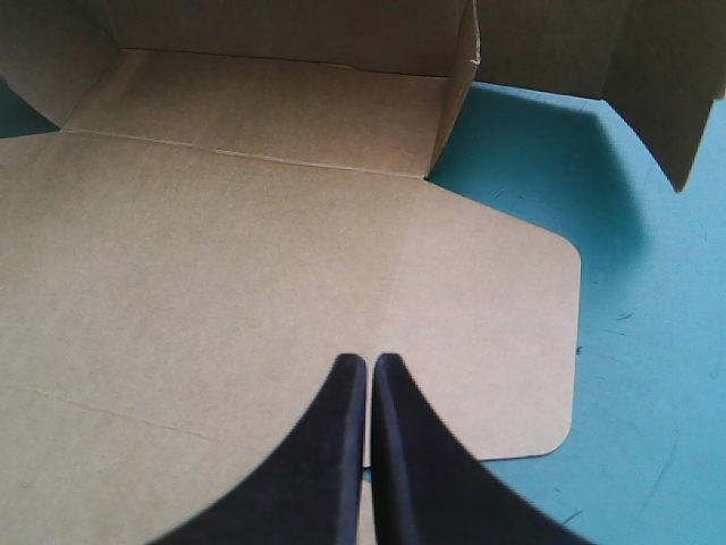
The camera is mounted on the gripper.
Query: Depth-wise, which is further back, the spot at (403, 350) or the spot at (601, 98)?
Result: spot at (601, 98)
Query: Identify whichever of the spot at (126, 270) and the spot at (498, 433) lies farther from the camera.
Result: spot at (126, 270)
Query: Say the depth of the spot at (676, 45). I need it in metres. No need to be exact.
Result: 0.28
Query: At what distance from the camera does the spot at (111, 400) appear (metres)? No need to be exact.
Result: 0.29
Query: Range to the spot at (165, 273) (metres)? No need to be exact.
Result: 0.33
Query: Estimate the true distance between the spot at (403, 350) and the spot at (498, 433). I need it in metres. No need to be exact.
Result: 0.06
